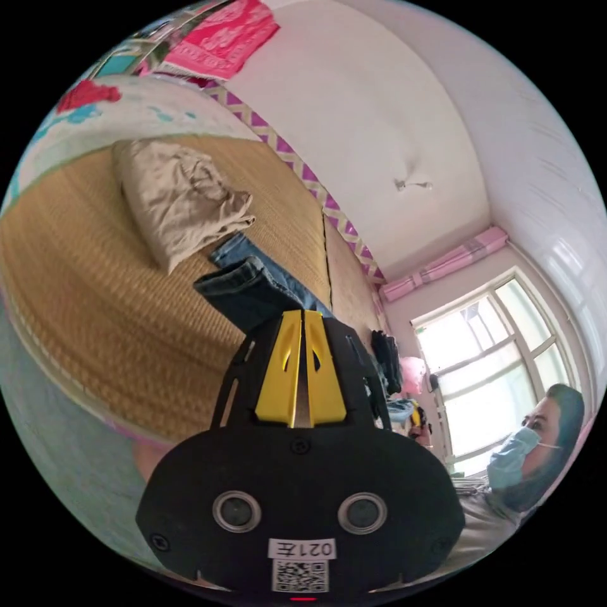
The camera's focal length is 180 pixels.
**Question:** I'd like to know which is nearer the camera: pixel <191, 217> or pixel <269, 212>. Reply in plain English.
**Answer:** Pixel <191, 217>, I think.

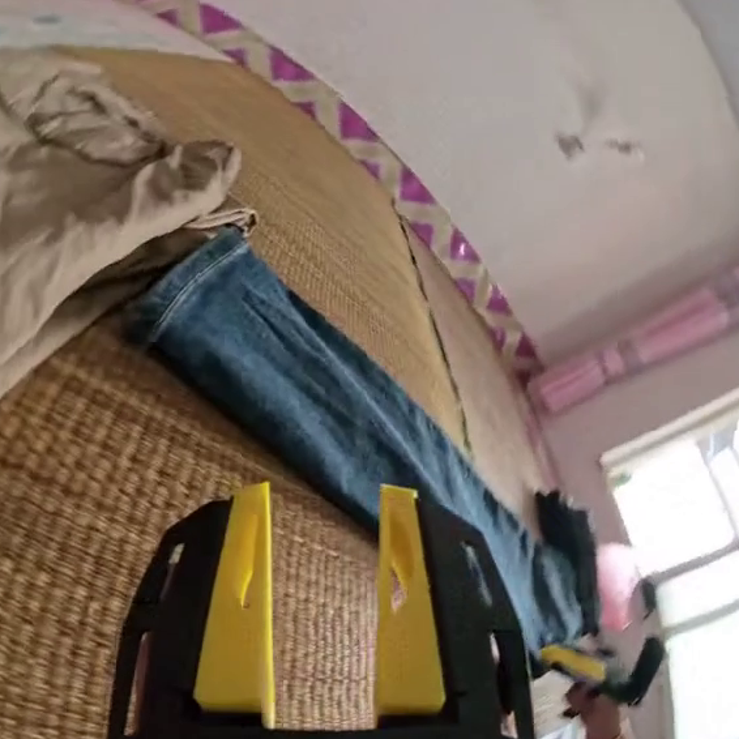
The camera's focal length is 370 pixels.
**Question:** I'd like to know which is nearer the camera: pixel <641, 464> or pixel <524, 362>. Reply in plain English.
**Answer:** Pixel <641, 464>, I think.

